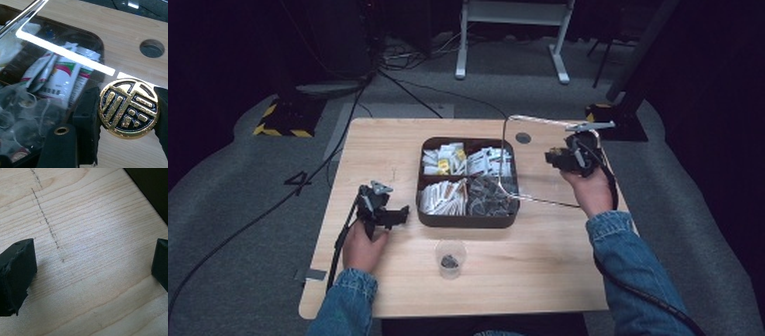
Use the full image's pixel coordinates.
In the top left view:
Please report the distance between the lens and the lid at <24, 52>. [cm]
29.7
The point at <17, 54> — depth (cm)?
28.6
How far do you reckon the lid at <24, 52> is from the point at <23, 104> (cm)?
10.2
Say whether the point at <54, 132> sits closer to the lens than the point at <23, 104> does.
Yep
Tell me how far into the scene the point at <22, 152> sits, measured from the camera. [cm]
20.0
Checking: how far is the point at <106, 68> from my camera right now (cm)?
31.2
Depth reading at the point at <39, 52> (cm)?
30.8
